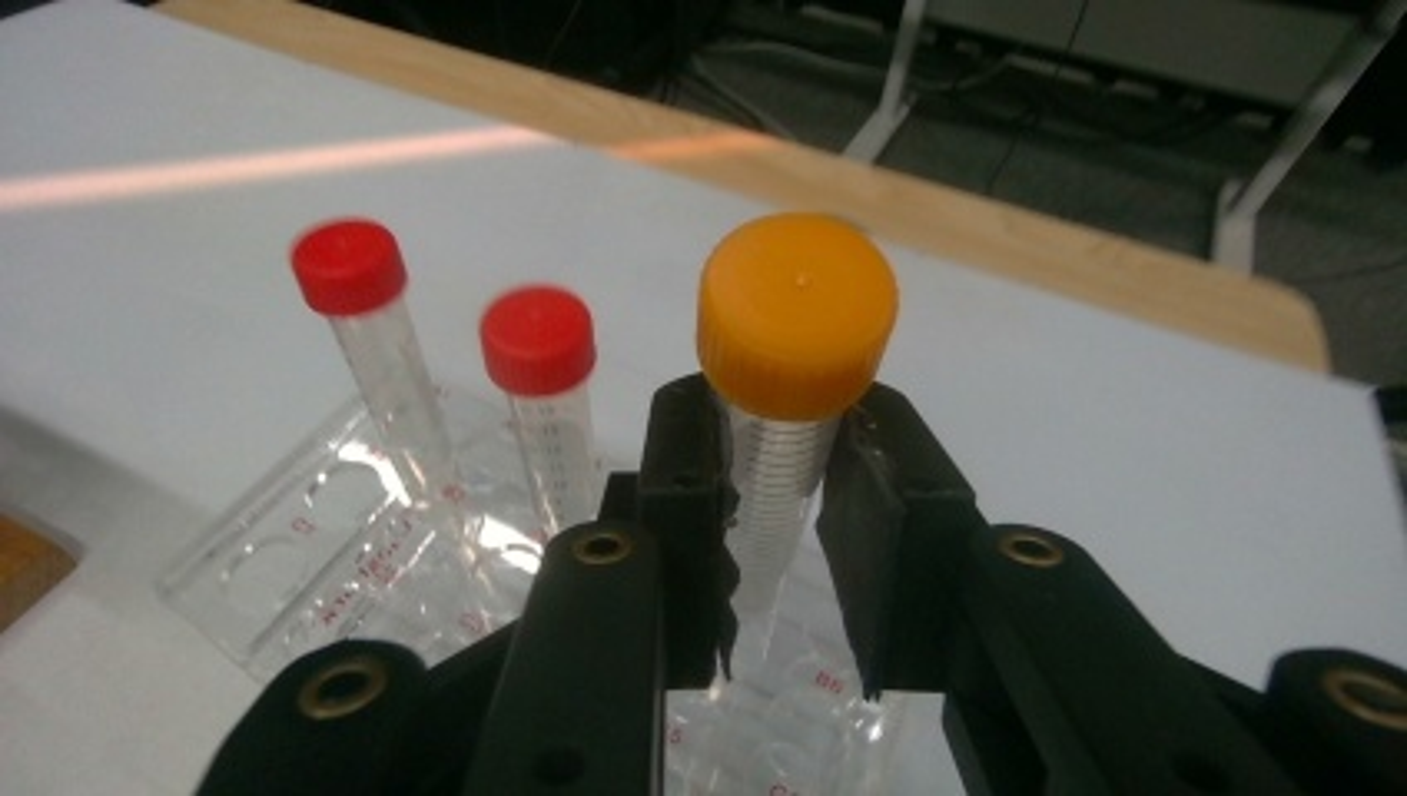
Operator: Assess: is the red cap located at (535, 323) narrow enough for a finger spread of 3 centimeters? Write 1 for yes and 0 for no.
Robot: 1
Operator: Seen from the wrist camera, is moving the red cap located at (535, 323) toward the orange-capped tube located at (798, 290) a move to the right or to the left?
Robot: Right.
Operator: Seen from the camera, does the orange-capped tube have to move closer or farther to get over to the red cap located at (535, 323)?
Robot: Farther.
